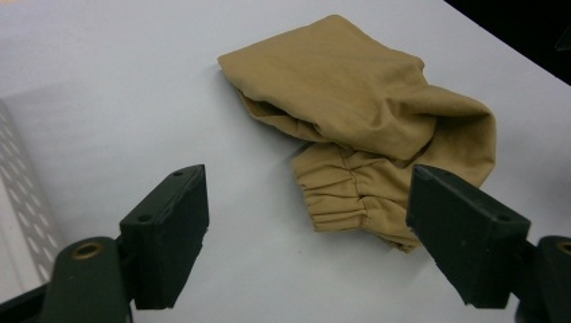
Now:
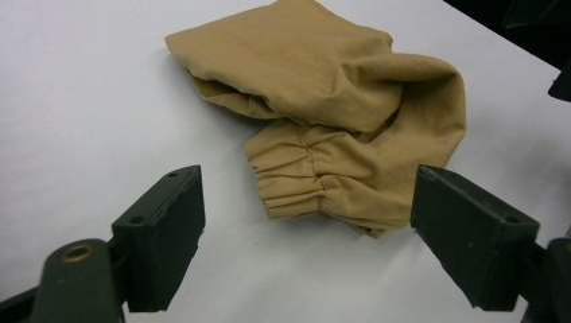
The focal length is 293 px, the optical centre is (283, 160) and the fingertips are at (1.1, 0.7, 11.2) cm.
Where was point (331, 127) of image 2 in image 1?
[373, 154]
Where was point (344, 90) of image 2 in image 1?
[388, 124]
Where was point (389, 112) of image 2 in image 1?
[425, 142]
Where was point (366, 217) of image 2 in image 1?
[401, 235]
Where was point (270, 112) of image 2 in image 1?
[318, 136]
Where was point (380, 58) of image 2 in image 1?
[421, 95]
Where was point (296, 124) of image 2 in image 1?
[341, 148]
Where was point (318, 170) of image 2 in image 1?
[361, 191]
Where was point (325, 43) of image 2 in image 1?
[364, 70]
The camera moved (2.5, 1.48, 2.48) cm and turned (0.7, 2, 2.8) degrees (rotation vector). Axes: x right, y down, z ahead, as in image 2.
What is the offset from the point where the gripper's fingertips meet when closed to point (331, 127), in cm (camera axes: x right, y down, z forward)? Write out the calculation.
In image 1: (373, 154)
Lens distortion: small
With the camera's turn undone = (373, 154) rotated by (-0.7, -2, -2.8) degrees = (362, 154)
Shift in x = 362 - 331 = 31 px
Pixels from centre = 362 - 283 = 79 px
Depth = (focal length * move right - pixels from centre * move ahead) / shift = (293 * 2.5 - 79 * 2.48) / 31 = (732.5 - 195.92) / 31 = 536.58 / 31 = 17.3 cm
Right of the camera = (x - centre x) * depth / focal length = (331 - 283) * 17.3 / 293 = 2.8 cm
Down from the camera = (y - centre y) * depth / focal length = (127 - 160) * 17.3 / 293 = -1.9 cm
From the fingertips = (right, down, depth) - fingertips = (2.8, -1.9, 17.3) - (1.1, 0.7, 11.2) = (1.7, -2.6, 6.1) cm
Between the fingers? no
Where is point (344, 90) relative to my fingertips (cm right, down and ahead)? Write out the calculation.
In image 1: (388, 124)
Lens distortion: small
With the camera's turn undone = (388, 124) rotated by (-0.7, -2, -2.8) degrees = (375, 123)
Shift in y = 123 - 90 = 33 px
Pixels from centre = 123 - 160 = -37 px
Depth = (focal length * move down - pixels from centre * move ahead) / shift = (293 * 1.48 - (-37) * 2.48) / 33 = (433.64 - (-91.76)) / 33 = 525.4 / 33 = 15.9 cm
Right of the camera = (x - centre x) * depth / focal length = (344 - 283) * 15.9 / 293 = 3.3 cm
Down from the camera = (y - centre y) * depth / focal length = (90 - 160) * 15.9 / 293 = -3.8 cm
From the fingertips = (right, down, depth) - fingertips = (3.3, -3.8, 15.9) - (1.1, 0.7, 11.2) = (2.2, -4.5, 4.7) cm
Between the fingers? no
